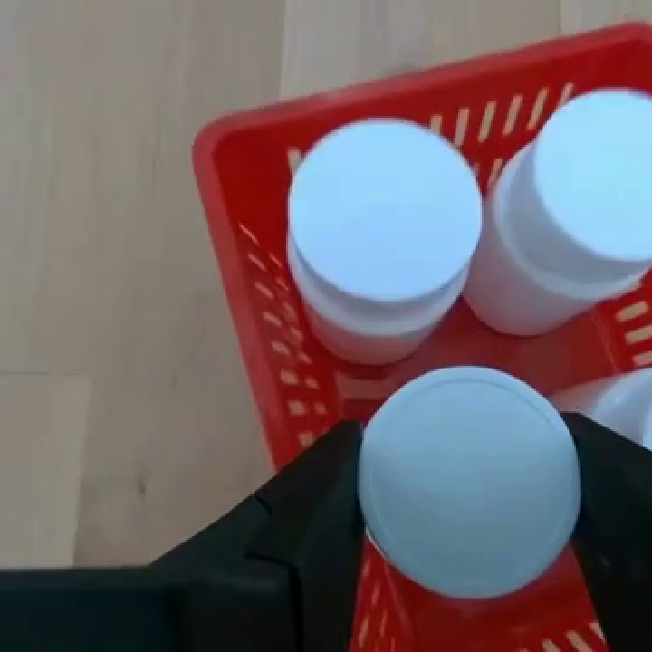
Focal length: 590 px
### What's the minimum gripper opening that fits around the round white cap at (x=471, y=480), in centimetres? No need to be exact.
My estimate is 3 centimeters.

